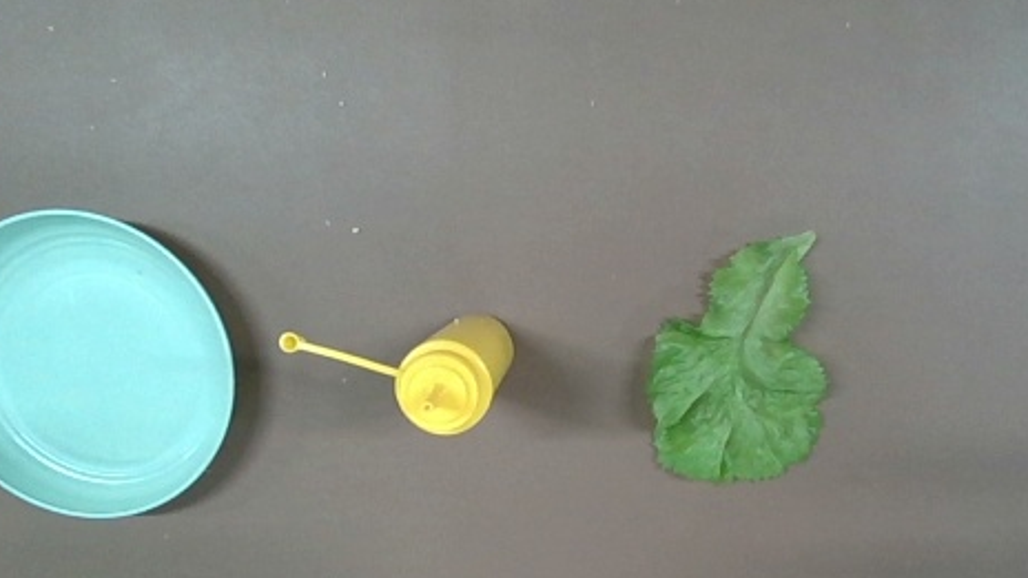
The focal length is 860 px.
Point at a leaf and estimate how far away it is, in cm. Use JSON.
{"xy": [734, 388], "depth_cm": 54.7}
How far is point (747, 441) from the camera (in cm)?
55.8
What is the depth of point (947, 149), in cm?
52.6
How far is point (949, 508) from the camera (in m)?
0.572
